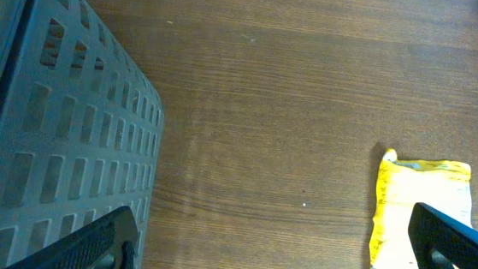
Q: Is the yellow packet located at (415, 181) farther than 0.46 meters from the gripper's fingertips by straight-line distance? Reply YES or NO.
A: NO
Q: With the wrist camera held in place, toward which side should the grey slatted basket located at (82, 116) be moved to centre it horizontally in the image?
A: right
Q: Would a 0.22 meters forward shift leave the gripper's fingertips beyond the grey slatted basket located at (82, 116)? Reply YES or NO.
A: YES
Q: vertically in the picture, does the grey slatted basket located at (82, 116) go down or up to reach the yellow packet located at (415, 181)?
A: down
